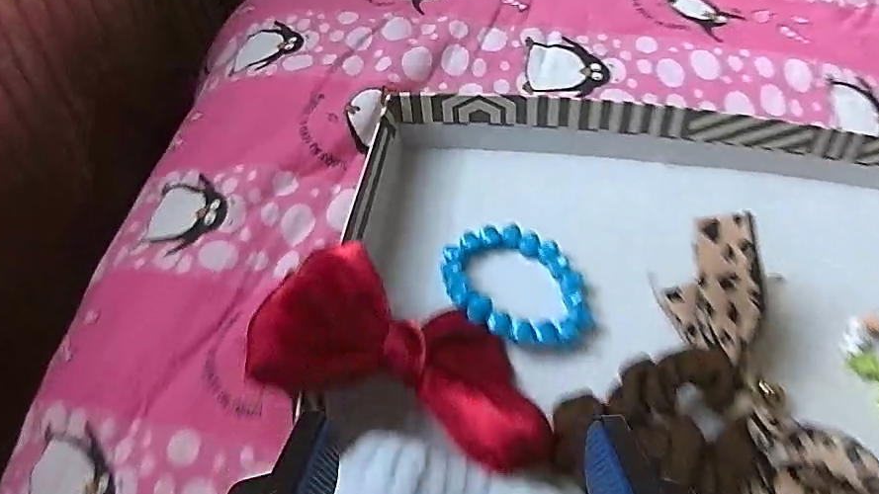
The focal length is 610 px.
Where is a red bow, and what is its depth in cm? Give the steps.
Position in the image: (326, 328)
Edge pixels: (267, 297), (518, 390)
Size in pixels = sqrt((518 - 267)^2 + (390 - 297)^2) = 268 px
Real size: about 9.2 cm
Depth = focal length * real size / size in pixels = 610 * 9.2 / 268 = 20.9 cm
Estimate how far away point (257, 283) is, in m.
0.263
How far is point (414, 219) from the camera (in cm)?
28.2
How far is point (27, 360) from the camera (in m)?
0.364
